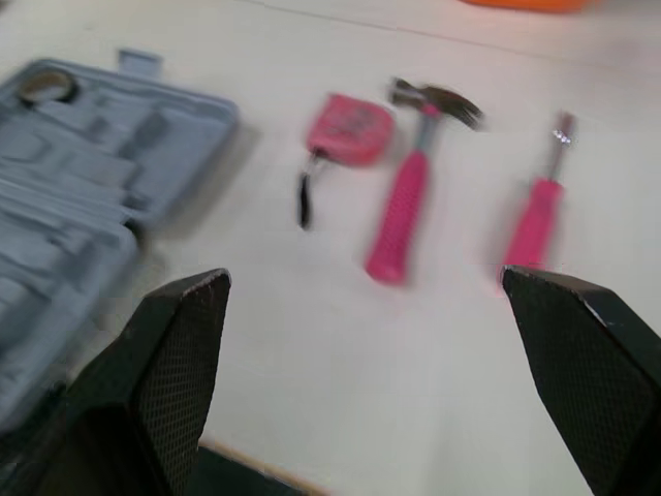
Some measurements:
In this image, the depth of the hammer at (407,208) is roughly 10 inches.
For the spot at pixel (403,296) versus the spot at pixel (169,408), closer to the camera is the spot at pixel (169,408).
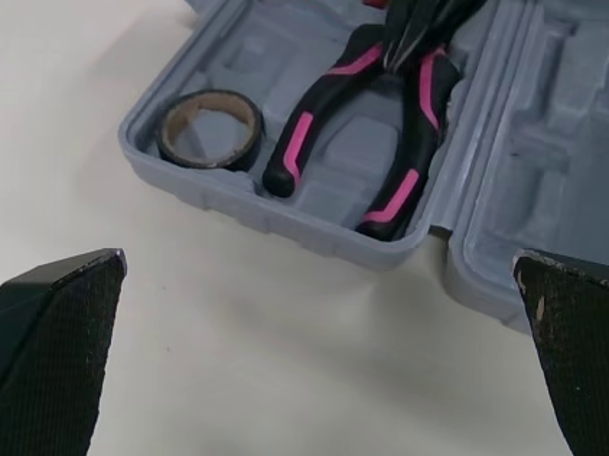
In this image, the depth of the tape roll at (211,129) is roughly 9 inches.
For the spot at pixel (308,378) versus the spot at pixel (84,289), closer to the camera is the spot at pixel (84,289).
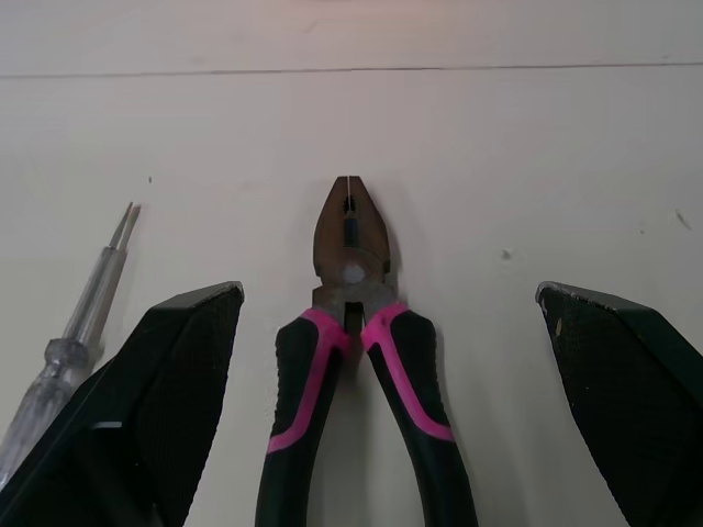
In this image, the depth of the spot at pixel (312,281) is roughly 7 inches.
For the spot at pixel (399,483) versus the spot at pixel (476,321), closer to the camera is the spot at pixel (399,483).
